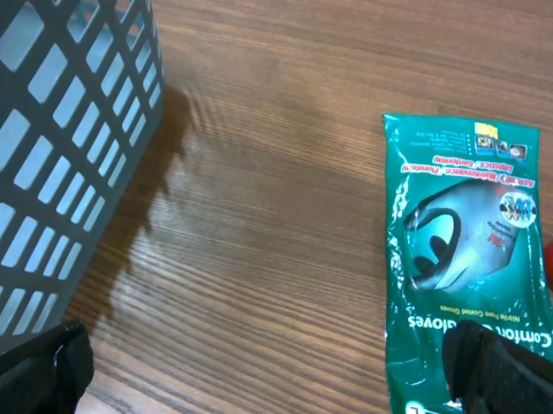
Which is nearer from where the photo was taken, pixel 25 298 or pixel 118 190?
pixel 25 298

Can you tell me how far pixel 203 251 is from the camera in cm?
31.1

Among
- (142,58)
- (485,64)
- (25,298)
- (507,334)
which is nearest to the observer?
(25,298)

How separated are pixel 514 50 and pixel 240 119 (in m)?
0.296

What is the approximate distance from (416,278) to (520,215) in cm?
10.6

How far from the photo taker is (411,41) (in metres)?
0.389

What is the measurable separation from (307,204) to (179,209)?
111 mm

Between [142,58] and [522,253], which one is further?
[522,253]

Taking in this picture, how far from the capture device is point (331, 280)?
12.03 inches

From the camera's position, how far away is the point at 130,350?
0.285m

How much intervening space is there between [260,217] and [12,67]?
208 millimetres

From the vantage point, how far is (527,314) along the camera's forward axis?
28.4 cm

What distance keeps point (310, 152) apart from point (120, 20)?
188 mm

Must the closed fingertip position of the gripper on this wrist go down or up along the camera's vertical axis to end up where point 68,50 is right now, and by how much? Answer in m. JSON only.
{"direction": "up", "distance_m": 0.109}

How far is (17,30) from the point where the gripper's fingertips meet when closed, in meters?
0.150

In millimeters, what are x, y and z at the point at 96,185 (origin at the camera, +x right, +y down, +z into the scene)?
(-122, -14, 251)

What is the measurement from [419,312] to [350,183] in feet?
0.397

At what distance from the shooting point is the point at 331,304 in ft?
0.982

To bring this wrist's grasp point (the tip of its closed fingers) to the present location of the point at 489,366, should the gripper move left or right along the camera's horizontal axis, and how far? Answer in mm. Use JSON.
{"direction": "right", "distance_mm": 48}

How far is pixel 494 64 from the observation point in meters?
0.382

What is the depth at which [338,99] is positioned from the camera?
36.3 centimetres

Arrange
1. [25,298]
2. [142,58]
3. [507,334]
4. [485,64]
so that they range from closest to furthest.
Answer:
[25,298] → [142,58] → [507,334] → [485,64]

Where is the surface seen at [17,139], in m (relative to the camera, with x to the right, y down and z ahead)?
(-0.114, -0.030, 0.162)

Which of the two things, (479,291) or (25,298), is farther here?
(479,291)

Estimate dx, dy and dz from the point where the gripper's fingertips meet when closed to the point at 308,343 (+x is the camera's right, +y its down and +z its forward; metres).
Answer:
(0.026, 0.072, 0.194)

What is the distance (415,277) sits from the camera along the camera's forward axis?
0.292 m

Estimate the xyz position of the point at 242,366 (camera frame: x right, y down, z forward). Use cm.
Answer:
(-2.6, 12.1, 28.3)
